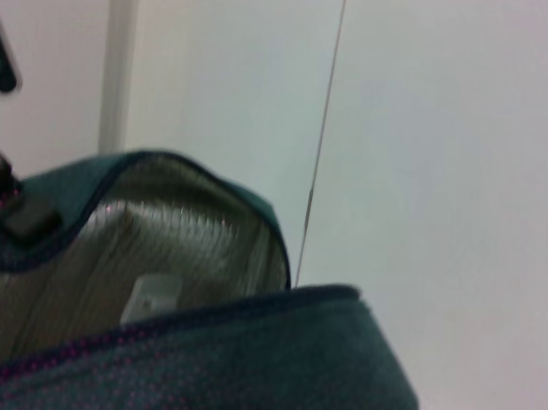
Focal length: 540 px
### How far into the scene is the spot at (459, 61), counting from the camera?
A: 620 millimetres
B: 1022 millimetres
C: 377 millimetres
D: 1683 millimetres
C

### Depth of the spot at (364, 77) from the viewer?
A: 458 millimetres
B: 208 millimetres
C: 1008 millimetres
A

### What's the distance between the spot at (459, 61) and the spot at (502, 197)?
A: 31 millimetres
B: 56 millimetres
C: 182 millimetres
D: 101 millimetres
D

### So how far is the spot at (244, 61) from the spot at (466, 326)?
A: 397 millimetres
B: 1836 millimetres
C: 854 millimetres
A

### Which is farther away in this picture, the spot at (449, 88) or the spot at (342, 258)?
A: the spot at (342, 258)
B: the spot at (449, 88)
A

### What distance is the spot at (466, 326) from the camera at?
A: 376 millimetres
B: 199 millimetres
A

